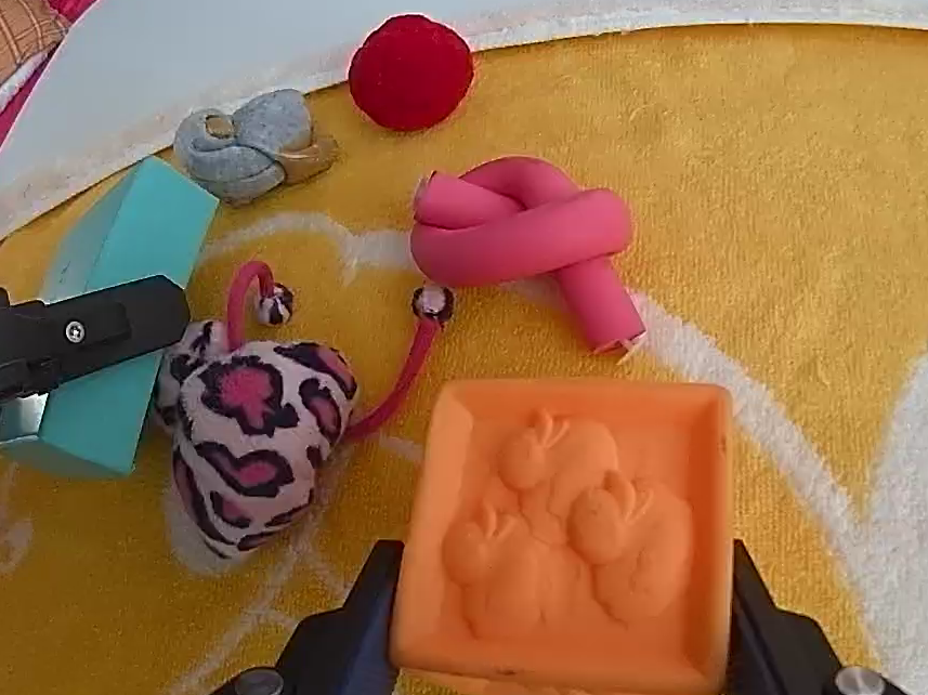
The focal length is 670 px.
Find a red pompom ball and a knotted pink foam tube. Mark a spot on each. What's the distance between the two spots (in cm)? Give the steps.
Red pompom ball: pixel (409, 73), depth ≈ 19.7 cm
Knotted pink foam tube: pixel (512, 220), depth ≈ 16.0 cm
Offset across the image ≈ 7.2 cm
Depth offset = 19.7 - 16.0 = 3.7 cm
Total distance = sqrt(offset across the image^2 + depth offset^2) = sqrt(7.2^2 + 3.7^2) = 8.1 cm
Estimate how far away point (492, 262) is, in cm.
16.2
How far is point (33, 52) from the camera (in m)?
0.78
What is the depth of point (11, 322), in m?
0.11
